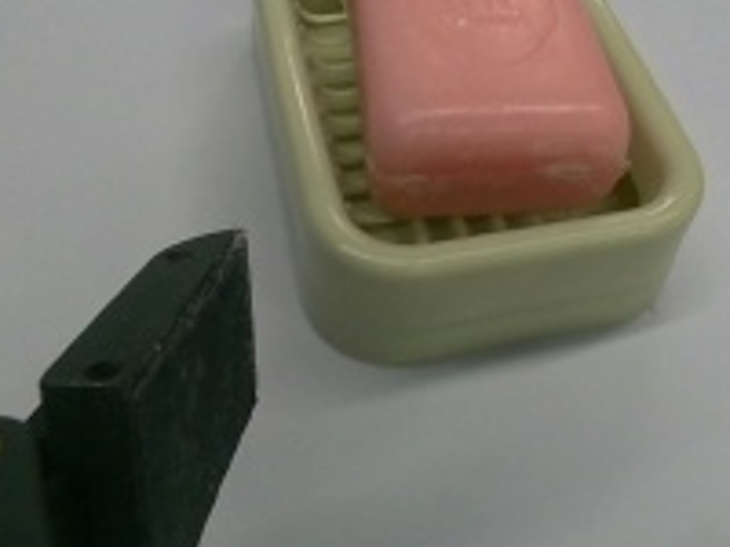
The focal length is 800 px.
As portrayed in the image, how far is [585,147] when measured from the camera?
0.506ft

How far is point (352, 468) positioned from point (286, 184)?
0.207 ft

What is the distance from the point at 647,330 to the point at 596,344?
0.042ft

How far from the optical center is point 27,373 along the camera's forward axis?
0.549 feet

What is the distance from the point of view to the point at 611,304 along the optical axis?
0.17 metres

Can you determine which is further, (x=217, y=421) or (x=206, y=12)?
(x=206, y=12)

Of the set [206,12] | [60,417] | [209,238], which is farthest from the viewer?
[206,12]

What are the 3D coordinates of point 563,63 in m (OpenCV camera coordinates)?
(0.041, -0.043, 0.158)

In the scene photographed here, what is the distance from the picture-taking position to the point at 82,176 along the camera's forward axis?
198 mm

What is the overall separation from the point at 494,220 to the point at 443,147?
22 millimetres

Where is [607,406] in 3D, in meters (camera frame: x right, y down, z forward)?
(0.051, 0.028, 0.164)

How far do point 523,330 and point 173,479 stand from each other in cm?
10.4

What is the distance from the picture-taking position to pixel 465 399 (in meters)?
0.17

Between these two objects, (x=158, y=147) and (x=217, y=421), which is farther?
(x=158, y=147)

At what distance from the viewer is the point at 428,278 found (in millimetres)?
146

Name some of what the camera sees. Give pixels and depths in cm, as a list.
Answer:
- soap dish (476, 293): 15.3 cm
- pink soap bar (483, 60): 15.8 cm

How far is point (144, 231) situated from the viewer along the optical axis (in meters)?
0.19

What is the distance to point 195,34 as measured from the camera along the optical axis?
22.8 cm
